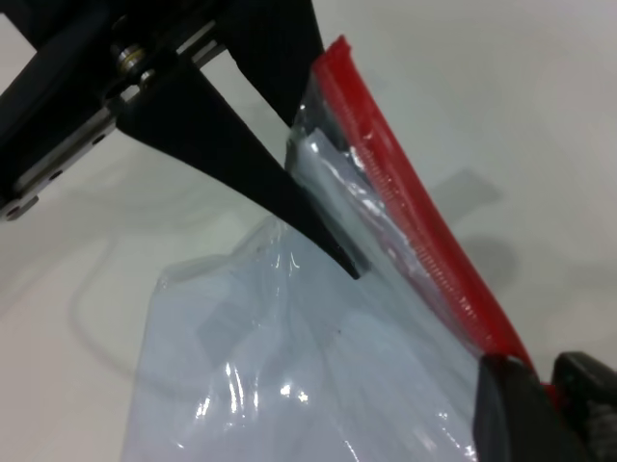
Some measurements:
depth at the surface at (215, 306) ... 298 millimetres.
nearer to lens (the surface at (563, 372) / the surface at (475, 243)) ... The surface at (563, 372).
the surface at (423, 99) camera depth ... 330 millimetres.
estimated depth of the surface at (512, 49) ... 330 millimetres.
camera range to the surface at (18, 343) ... 325 millimetres.
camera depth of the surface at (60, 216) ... 372 millimetres.
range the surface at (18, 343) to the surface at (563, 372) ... 293 millimetres.
